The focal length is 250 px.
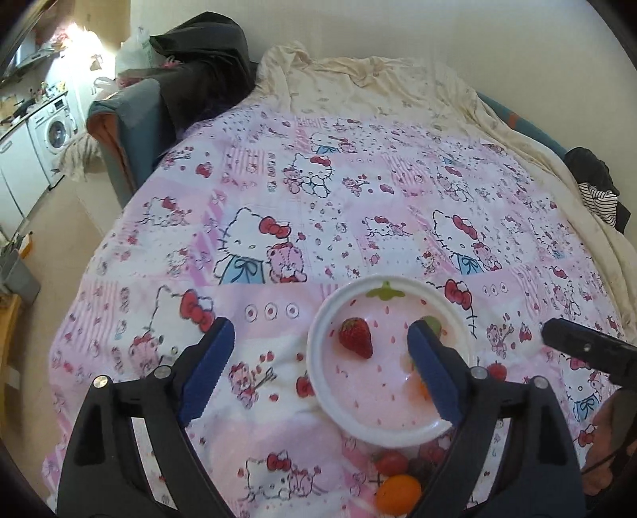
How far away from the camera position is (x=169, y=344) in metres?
0.200

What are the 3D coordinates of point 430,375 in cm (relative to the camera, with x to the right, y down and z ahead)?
(4.4, 4.8, 8.2)

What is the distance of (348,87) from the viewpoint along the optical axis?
933 millimetres

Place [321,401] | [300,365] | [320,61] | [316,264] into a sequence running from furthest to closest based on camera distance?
1. [320,61]
2. [316,264]
3. [300,365]
4. [321,401]

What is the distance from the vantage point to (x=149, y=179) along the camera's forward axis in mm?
289

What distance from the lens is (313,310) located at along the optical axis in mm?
258

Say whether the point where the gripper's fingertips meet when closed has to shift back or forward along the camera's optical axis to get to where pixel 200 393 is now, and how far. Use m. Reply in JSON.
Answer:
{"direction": "back", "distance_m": 0.060}

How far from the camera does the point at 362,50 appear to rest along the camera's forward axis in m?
1.028

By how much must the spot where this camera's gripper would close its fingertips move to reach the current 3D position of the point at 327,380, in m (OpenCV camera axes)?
(0.007, 0.085, 0.084)

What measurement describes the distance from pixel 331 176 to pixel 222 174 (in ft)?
0.633

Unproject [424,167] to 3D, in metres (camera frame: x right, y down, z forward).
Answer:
(0.237, -0.200, 0.494)

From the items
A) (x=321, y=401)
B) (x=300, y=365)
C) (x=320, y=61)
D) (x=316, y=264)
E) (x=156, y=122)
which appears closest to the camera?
(x=321, y=401)

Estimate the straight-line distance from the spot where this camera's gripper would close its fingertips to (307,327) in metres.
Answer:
0.123

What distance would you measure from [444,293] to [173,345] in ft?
1.078

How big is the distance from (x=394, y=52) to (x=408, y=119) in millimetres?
715

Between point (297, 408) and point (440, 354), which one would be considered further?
point (297, 408)

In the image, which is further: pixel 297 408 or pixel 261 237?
pixel 261 237

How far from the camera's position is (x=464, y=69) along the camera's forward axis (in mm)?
988

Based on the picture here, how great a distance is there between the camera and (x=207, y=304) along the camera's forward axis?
0.232 metres

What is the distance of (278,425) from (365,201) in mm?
348

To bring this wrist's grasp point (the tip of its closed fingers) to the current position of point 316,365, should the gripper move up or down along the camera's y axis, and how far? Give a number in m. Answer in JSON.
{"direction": "down", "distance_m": 0.069}

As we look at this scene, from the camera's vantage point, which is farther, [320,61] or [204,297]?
[320,61]

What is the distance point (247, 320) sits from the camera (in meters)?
0.244

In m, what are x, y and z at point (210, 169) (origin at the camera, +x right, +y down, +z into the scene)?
(-0.179, -0.141, 0.353)

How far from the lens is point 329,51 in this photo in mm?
1027

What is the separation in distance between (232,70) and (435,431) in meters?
1.183

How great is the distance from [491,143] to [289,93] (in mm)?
889
